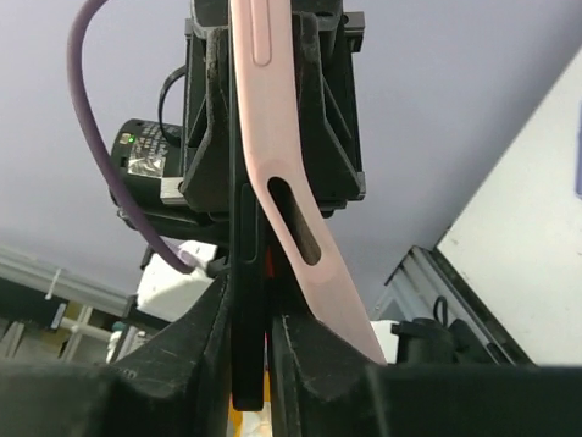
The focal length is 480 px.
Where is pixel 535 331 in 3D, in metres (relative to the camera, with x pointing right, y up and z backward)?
(0.284, -0.132, -0.574)

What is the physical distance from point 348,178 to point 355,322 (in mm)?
70

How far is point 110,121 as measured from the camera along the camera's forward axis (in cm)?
65.9

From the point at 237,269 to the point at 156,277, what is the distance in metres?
0.378

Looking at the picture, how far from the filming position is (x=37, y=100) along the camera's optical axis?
62.7cm

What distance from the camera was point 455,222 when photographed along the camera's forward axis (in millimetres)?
777

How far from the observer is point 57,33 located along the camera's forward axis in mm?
595

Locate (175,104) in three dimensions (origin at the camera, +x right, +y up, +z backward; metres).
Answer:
(-0.161, 0.157, -0.657)

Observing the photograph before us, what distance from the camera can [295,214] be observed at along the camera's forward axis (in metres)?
0.107

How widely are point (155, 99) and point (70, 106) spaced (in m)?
0.116

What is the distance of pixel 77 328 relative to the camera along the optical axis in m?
2.607

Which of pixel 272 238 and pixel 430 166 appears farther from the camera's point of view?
pixel 430 166

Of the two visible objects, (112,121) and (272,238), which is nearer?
(272,238)

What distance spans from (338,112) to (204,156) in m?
0.069

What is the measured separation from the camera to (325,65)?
20.0 cm

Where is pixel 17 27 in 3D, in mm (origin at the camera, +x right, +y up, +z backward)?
(-346, 242, -584)

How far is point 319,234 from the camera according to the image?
0.108 metres

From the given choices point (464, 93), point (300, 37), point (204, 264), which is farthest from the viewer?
point (464, 93)

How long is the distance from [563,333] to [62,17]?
27.58 inches

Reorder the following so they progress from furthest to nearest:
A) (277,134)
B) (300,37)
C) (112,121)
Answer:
(112,121)
(300,37)
(277,134)

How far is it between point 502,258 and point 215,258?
45.8cm

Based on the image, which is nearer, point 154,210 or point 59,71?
point 154,210

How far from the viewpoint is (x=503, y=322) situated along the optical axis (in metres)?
0.620
